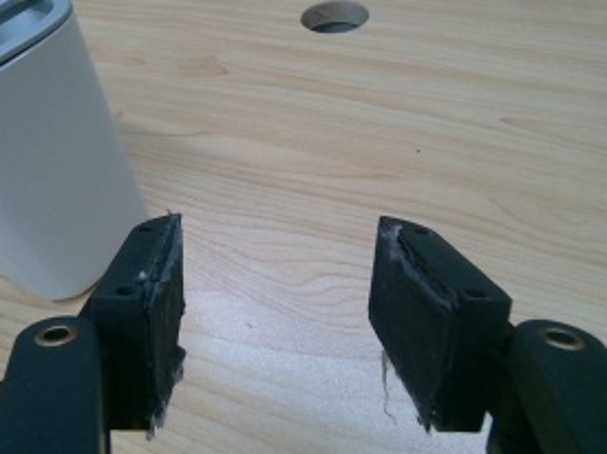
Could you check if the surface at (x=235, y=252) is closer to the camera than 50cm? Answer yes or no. yes
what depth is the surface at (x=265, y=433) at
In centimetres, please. From where the picture was taken, the surface at (x=265, y=433) is about 17cm away.
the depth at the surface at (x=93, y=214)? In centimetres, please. Measured from the camera, the surface at (x=93, y=214) is 19cm away.
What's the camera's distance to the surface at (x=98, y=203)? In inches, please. The camera sees the surface at (x=98, y=203) at a depth of 8in.
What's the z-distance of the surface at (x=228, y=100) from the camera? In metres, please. In this image, the depth of the surface at (x=228, y=100) is roughly 0.30m.
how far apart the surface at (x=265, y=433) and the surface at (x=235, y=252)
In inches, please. The vector from the surface at (x=265, y=433) to the surface at (x=235, y=252) has a length of 3in.
